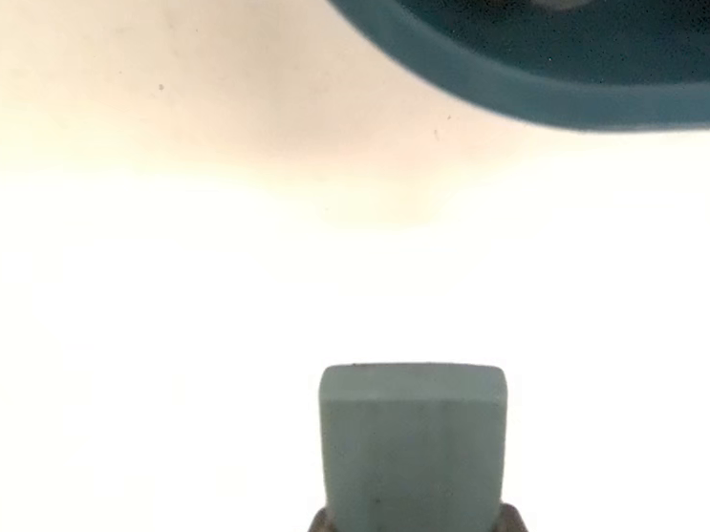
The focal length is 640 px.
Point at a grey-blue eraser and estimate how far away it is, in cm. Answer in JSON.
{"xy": [414, 419], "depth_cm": 8.2}
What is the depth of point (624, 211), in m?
0.151
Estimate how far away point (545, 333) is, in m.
0.157
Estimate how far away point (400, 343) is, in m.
0.159
